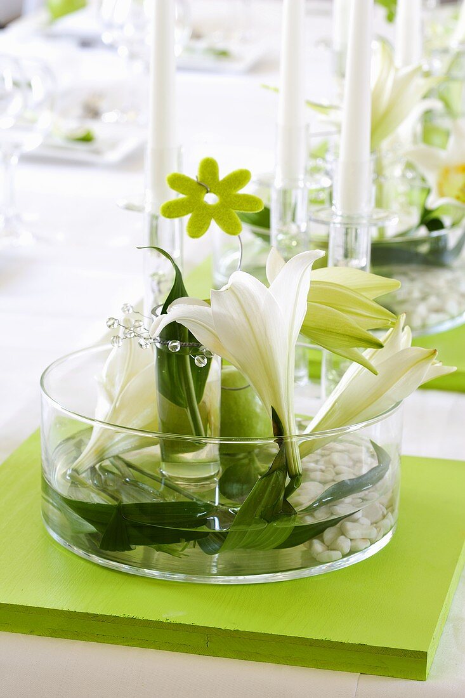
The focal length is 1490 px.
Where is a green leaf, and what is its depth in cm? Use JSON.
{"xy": [180, 363], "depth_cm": 103.0}
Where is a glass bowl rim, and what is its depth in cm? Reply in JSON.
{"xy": [188, 437], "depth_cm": 100.2}
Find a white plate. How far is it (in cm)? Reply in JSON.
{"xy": [96, 149], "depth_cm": 221.1}
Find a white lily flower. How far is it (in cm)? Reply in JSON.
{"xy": [257, 334], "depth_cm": 97.9}
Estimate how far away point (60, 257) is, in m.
1.82
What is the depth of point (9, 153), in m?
1.85
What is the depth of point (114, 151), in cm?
221.8
